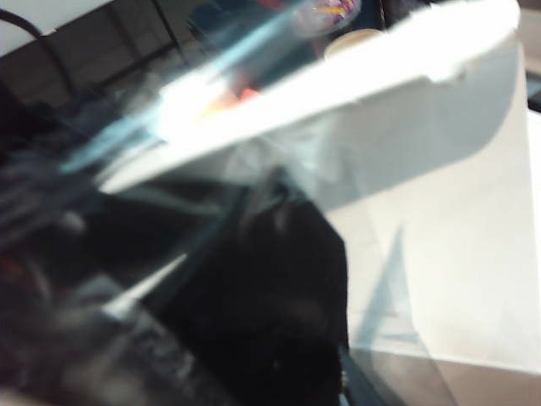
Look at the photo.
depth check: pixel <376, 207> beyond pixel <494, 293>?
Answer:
yep
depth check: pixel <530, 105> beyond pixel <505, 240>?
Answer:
yep
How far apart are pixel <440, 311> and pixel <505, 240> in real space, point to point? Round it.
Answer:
9 cm
